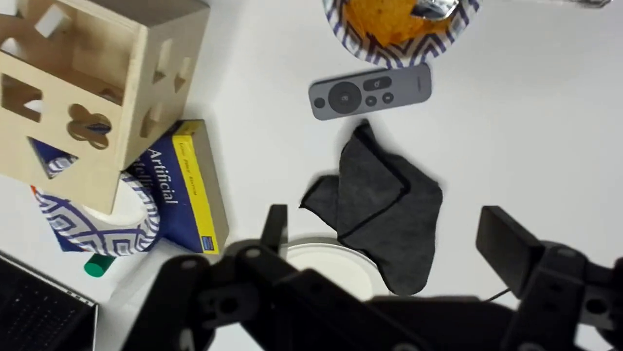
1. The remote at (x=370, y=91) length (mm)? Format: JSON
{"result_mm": 142}
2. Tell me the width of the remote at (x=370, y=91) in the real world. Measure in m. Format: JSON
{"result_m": 0.047}
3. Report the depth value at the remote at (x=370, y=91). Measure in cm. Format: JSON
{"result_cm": 41.9}
